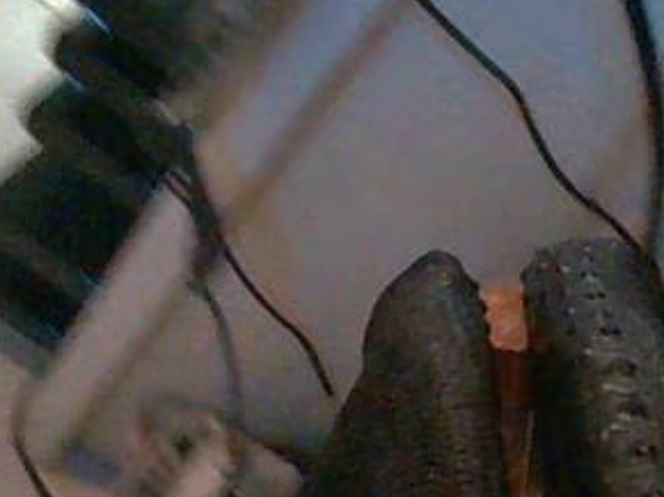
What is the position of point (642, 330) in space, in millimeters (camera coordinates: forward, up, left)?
(77, -7, -26)

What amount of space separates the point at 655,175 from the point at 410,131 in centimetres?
13.1

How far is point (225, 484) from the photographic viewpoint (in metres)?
0.57

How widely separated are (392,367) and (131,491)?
0.62m

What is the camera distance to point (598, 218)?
0.41m

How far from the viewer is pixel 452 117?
0.41 meters

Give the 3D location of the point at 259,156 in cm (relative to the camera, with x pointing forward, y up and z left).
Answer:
(46.8, 4.6, 3.6)

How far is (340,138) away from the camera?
44.1cm

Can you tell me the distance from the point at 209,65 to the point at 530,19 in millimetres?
131

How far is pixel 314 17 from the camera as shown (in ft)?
1.32

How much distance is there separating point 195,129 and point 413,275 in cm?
35.9

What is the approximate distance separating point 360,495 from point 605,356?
23 mm

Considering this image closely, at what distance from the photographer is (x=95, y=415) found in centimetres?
71.5

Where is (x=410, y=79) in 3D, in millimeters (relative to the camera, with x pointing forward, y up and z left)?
(402, 74, -34)

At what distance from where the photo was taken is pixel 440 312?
3.26 inches

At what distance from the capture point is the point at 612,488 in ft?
0.21

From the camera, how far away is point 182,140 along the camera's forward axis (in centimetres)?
42.0
